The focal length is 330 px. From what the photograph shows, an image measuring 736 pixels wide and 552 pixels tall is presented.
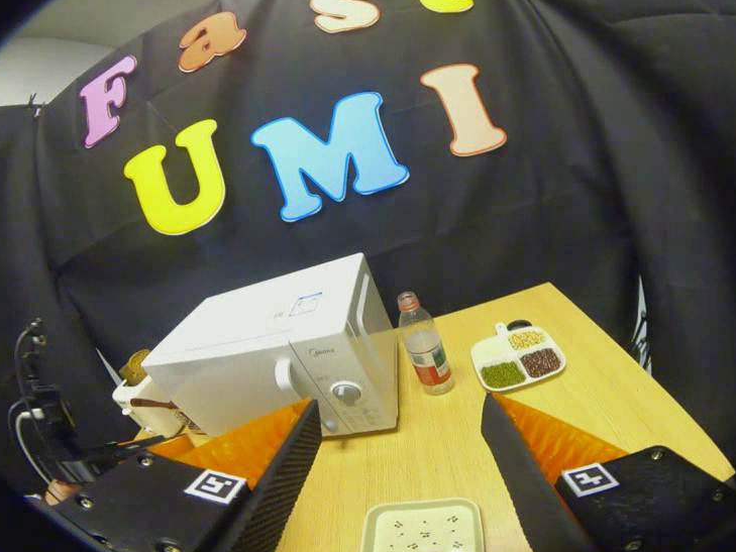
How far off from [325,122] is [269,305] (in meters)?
0.49

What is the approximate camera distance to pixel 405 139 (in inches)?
26.81

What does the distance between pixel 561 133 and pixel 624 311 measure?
0.61m

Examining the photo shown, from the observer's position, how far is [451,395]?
0.51 meters

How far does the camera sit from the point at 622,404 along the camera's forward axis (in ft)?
1.08

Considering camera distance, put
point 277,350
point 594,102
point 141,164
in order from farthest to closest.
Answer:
point 141,164 → point 594,102 → point 277,350

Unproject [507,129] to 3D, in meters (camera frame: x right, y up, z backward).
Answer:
(0.334, 0.408, -0.664)

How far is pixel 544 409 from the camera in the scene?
1.302 ft

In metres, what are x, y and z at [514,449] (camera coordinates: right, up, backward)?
(0.052, -0.073, -0.094)

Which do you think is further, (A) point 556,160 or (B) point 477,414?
(A) point 556,160

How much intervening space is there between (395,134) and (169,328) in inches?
35.03

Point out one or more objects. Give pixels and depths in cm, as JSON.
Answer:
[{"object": "bottle", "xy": [425, 343], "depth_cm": 47.9}, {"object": "divided dish", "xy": [519, 356], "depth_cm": 50.9}]

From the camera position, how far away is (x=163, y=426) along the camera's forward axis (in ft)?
1.86

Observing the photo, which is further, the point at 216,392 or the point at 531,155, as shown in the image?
the point at 531,155

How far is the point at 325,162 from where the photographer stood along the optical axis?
0.70 meters

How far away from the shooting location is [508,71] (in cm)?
60.8

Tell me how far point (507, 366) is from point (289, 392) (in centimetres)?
35.8

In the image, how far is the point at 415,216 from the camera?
73.4cm
